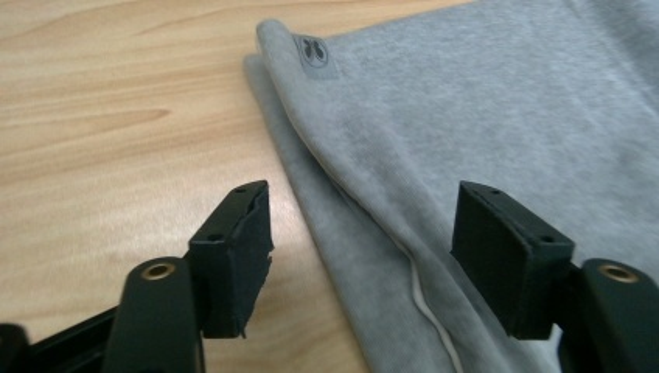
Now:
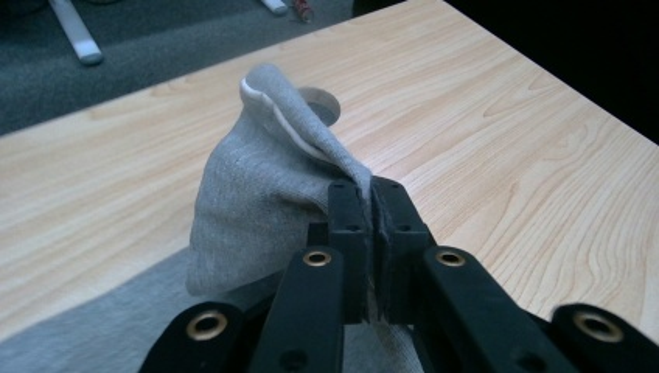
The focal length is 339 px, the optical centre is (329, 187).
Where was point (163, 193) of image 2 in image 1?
out of view
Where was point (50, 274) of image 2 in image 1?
out of view
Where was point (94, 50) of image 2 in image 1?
out of view
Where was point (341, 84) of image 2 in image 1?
out of view
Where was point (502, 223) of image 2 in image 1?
out of view
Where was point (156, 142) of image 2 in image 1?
out of view
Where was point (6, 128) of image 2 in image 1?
out of view
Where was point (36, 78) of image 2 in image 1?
out of view
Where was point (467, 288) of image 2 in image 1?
on the gripper
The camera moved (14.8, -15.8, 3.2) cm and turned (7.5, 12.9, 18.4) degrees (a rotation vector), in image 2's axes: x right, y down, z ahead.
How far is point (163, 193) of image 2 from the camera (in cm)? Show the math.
Match in image 1: out of view, so can't triangulate
Estimated depth ≈ 22.2 cm
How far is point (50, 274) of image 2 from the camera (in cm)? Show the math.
Match in image 1: out of view, so can't triangulate
Estimated depth ≈ 18.6 cm
